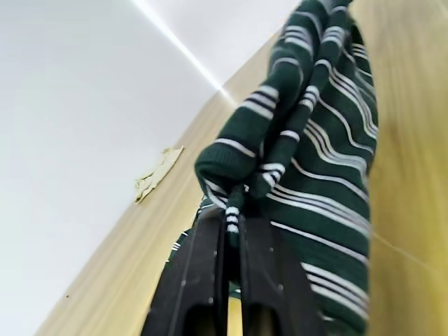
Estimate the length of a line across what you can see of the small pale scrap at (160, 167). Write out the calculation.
Physical span ≈ 21.0 cm
Edge pixels: (135, 194), (177, 149)
Span in the image = √((177 - 135)² + (194 - 149)²) = 62 px
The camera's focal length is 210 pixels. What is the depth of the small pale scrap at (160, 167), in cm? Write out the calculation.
Depth = focal length × physical span / span in the image = 210 × 21.0 / 62 = 71.1 cm
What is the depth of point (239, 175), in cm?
8.5
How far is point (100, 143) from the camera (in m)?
0.676
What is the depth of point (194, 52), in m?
0.945
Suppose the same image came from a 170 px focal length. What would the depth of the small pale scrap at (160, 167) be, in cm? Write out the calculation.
Depth = focal length × physical span / span in the image = 170 × 21.0 / 62 = 57.6 cm
